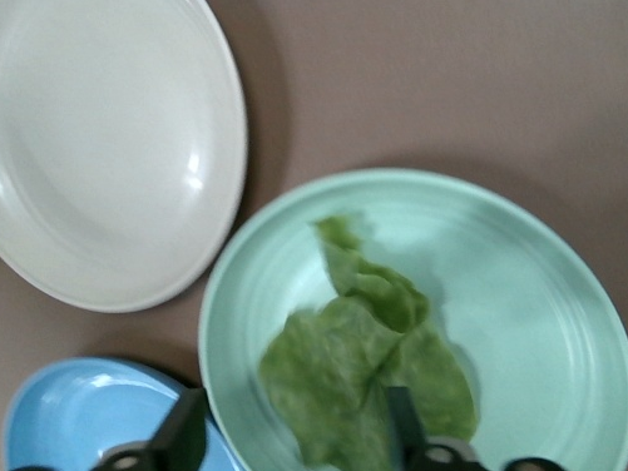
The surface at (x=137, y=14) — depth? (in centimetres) 24.4 centimetres
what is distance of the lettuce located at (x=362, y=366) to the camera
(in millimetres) 220 millimetres
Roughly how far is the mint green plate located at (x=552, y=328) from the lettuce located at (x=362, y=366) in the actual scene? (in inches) 3.3 inches
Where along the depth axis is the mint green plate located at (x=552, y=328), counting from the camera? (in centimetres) 20.7 centimetres
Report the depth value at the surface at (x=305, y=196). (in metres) 0.216 metres
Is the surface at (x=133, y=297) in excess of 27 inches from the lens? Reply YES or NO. NO
